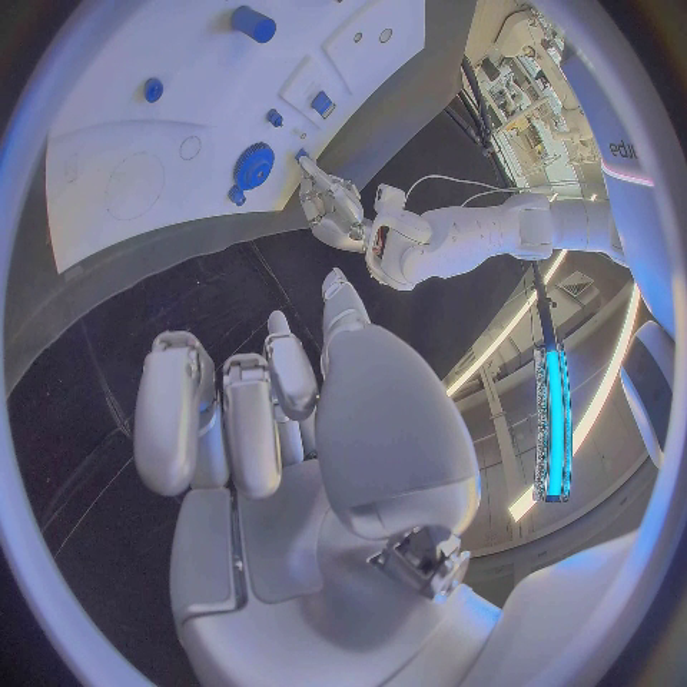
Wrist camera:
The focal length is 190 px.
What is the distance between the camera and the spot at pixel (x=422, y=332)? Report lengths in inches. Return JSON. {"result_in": 44.0}
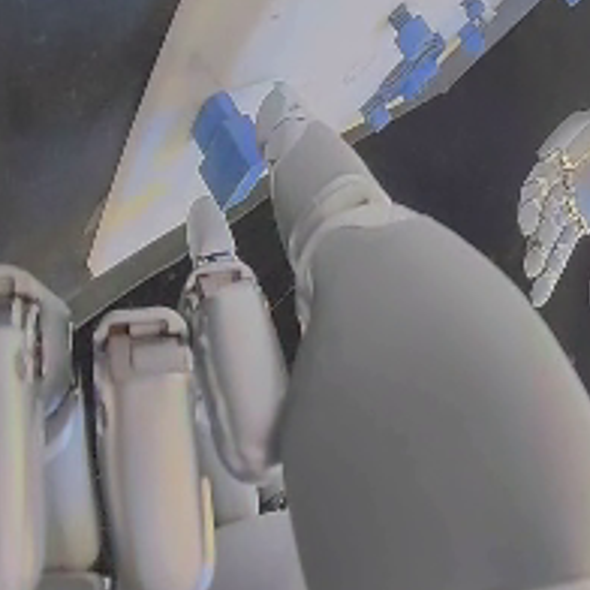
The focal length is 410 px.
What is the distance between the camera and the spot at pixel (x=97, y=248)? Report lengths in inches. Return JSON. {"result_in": 6.2}
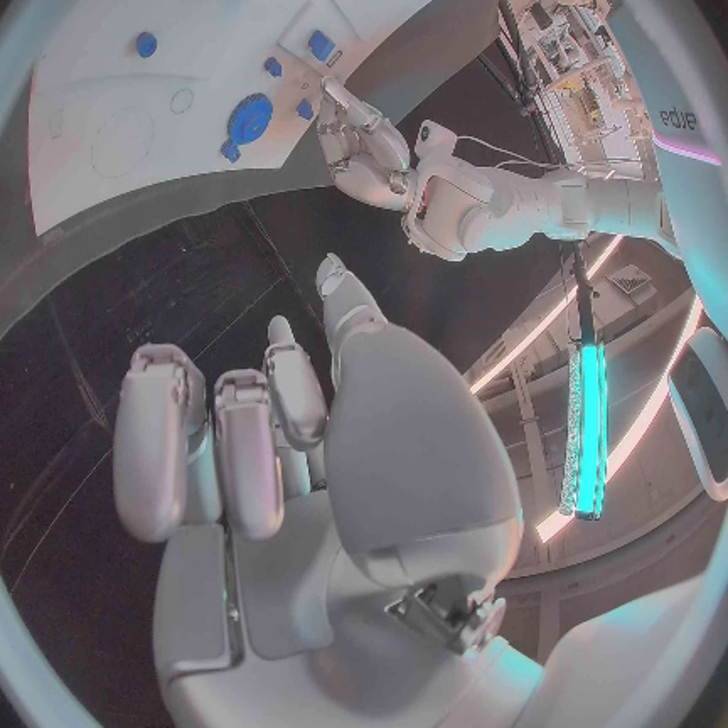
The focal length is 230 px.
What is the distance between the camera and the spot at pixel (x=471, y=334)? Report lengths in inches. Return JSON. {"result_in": 48.9}
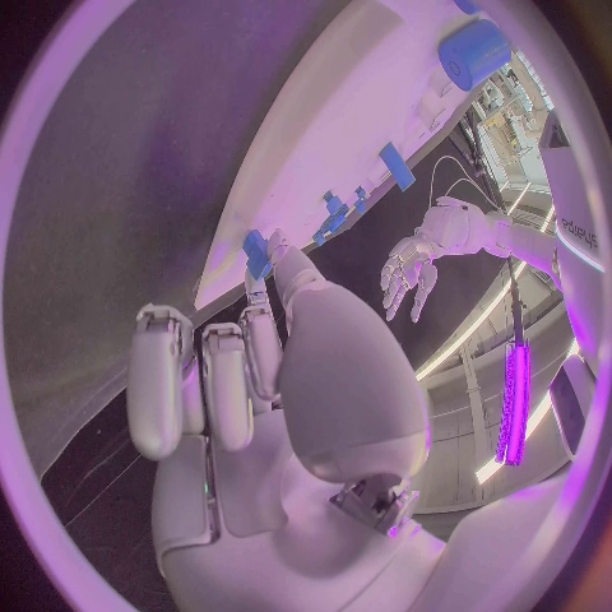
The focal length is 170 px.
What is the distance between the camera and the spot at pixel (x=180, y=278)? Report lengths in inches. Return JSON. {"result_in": 4.0}
